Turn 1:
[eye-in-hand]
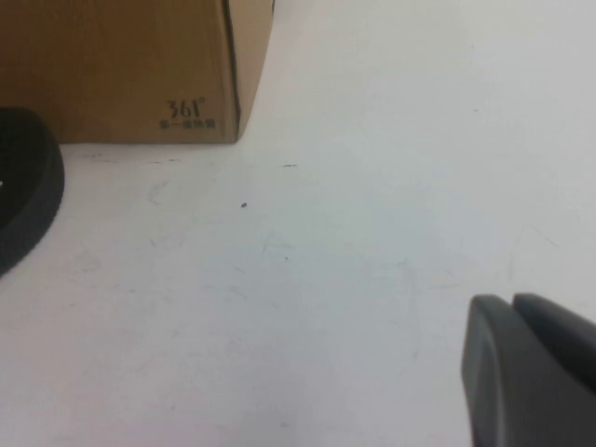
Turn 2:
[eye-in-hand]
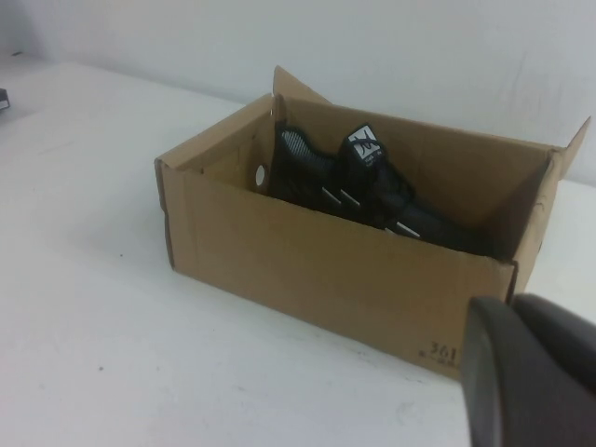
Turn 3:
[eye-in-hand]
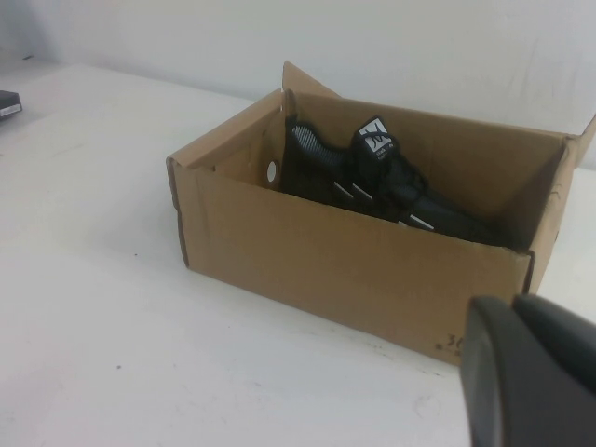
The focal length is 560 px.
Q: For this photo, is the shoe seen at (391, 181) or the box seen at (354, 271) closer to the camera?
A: The box is closest.
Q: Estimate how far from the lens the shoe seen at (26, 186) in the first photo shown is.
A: That's 32.4 centimetres.
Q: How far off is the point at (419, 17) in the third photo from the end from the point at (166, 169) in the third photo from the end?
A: Close to 30.4 centimetres.
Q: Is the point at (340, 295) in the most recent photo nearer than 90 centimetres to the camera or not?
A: yes
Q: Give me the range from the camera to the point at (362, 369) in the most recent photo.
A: It's roughly 46.6 centimetres from the lens.
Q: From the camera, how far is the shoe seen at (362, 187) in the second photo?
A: Close to 57.5 centimetres.
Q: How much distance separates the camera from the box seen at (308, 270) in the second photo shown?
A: Roughly 48.1 centimetres from the viewpoint.
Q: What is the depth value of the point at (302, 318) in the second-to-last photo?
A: The depth is 52.0 centimetres.
